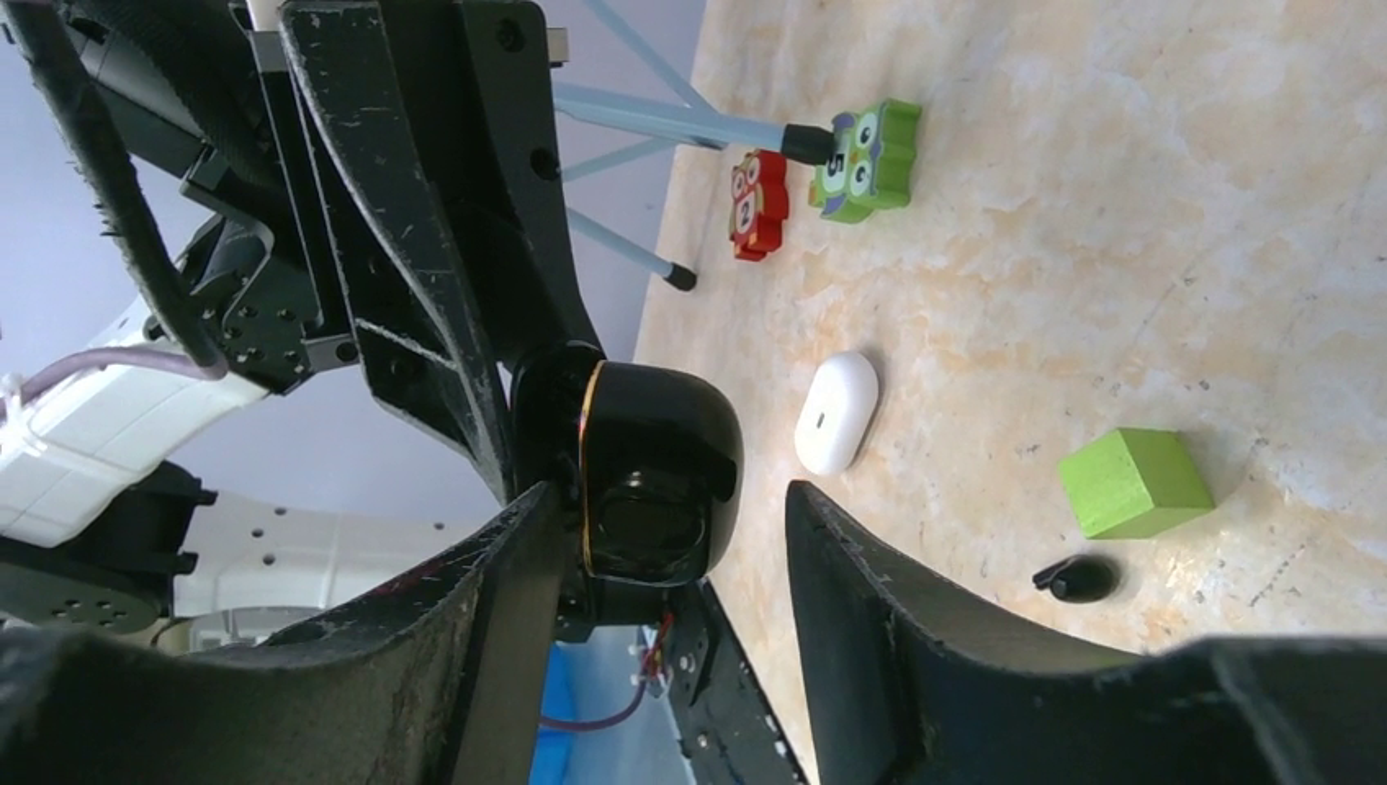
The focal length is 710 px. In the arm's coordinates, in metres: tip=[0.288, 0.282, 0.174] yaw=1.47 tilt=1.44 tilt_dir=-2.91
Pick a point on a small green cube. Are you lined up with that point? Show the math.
Small green cube: at (1134, 486)
Where the gripper would land if lowered straight down: (1149, 535)
Gap right in the picture ≈ 0.006 m (measured parallel to the ground, though from here the point appears left of the landing spot)
Gap up in the picture ≈ 0.012 m
Picture right, in the arm's axes = (cos(yaw), sin(yaw)) = (cos(1.47), sin(1.47)) = (0.101, 0.995)
Picture up, in the arm's axes = (-sin(yaw), cos(yaw)) = (-0.995, 0.101)
Move = gap right × picture right + gap up × picture up = 0.006 × (0.101, 0.995) + 0.012 × (-0.995, 0.101) = (-0.011, 0.007) m
Target = tip + move = (0.288, 0.282) + (-0.011, 0.007) = (0.277, 0.289) m
Length of the move = √((-0.011)² + 0.007²) = 0.013 m
Lined up (within 0.02 m)? 0.013 < 0.02, so yes
